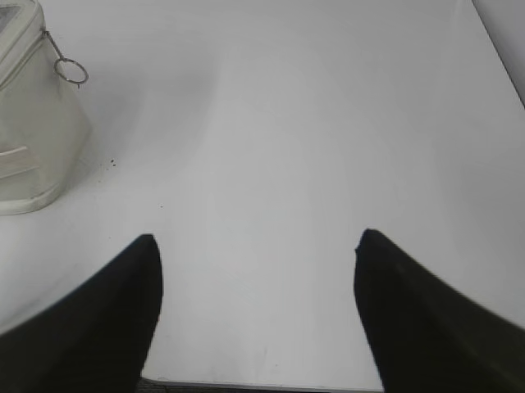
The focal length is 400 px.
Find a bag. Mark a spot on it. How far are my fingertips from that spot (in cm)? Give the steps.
Where the fingertips would meet: pixel (260, 265), depth ~ 12.1 cm
Bag: pixel (34, 138), depth ~ 34.2 cm
Forward = object depth - fingertip depth = 34.2 - 12.1 = 22.1 cm
Right of the fingertips ~ -19.3 cm
Down from the fingertips ~ -6.2 cm
Distance = sqrt(forward**2 + right**2 + down**2) = sqrt(22.1**2 + (-19.3)**2 + (-6.2)**2) = 30.0 cm
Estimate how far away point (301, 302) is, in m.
0.343
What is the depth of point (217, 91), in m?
0.490
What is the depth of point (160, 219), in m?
0.386
